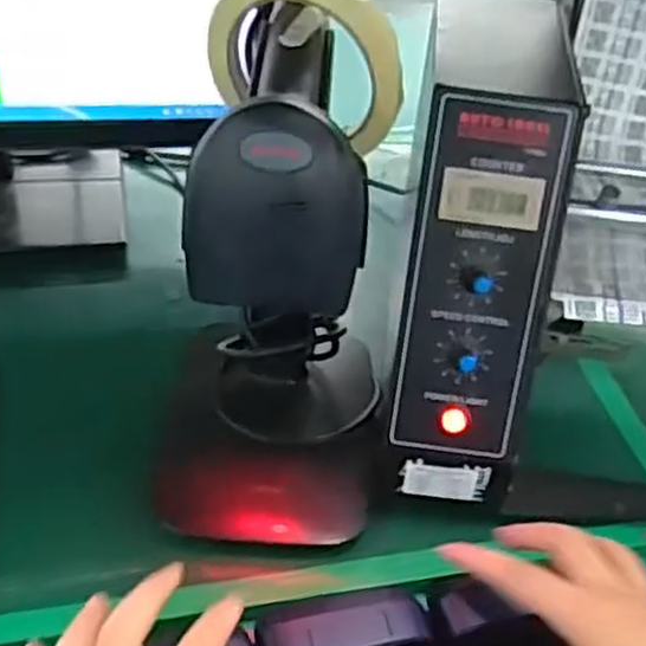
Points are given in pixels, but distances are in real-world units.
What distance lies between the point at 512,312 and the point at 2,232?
461 millimetres

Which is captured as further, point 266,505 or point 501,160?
point 266,505

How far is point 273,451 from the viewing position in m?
0.488

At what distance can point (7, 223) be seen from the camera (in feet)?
2.336

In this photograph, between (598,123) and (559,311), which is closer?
(559,311)

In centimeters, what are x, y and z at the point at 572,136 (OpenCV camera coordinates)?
(11.7, -8.6, 40.1)

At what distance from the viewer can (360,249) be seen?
0.347 m

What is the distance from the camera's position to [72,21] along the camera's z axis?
0.580m

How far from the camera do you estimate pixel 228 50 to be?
0.443 metres

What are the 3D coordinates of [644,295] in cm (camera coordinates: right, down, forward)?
(16.5, -1.4, 43.0)

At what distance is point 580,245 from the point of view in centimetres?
44.6

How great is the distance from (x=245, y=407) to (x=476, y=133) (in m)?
0.210

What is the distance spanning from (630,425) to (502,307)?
0.621 ft

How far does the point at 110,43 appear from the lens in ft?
1.937

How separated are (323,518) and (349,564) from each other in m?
0.030

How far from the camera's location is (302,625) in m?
0.385

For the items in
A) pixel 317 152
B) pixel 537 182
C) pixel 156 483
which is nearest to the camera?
pixel 317 152

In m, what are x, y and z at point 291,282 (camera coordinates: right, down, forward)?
(-0.012, -0.016, 0.337)

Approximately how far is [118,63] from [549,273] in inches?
13.45

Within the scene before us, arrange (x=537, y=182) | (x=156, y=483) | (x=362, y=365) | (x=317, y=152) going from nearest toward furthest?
(x=317, y=152), (x=537, y=182), (x=156, y=483), (x=362, y=365)

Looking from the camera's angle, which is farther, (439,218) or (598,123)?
(598,123)

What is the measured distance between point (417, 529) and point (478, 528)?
3.4 cm

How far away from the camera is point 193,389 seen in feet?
1.676
